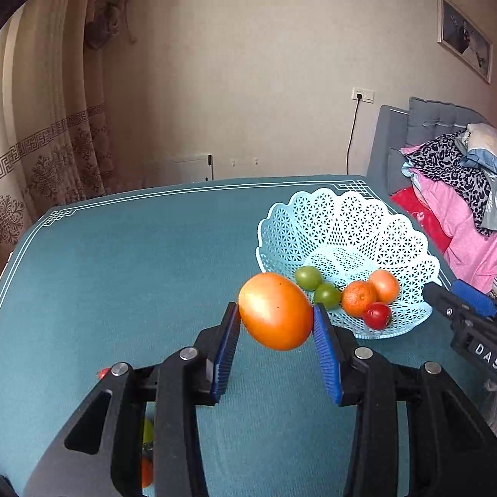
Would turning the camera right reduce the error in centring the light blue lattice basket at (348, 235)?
yes
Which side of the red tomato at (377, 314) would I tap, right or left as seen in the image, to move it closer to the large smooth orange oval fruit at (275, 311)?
right
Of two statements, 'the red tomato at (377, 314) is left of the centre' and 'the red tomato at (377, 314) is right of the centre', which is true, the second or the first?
the second
